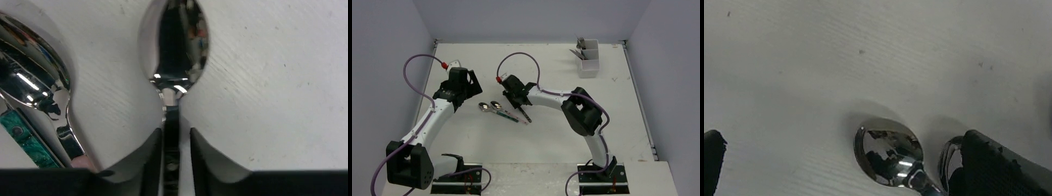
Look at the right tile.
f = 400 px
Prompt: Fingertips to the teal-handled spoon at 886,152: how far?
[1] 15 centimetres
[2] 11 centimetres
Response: 2

